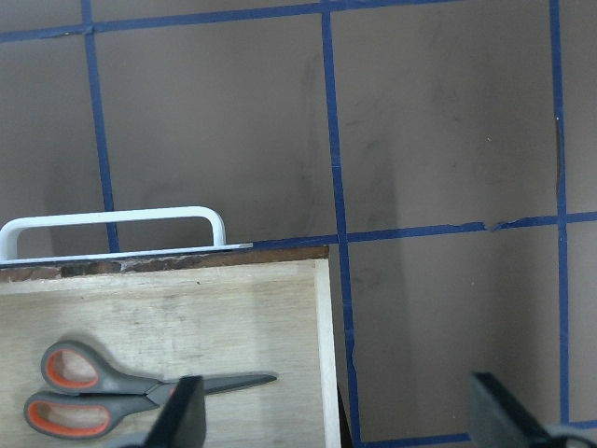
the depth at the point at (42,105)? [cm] 44.7
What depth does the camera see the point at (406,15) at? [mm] 445
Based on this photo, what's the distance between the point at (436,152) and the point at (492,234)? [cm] 10.9
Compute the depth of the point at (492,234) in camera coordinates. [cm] 46.8
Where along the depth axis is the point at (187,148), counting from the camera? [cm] 45.4
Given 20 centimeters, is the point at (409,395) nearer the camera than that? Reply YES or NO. NO
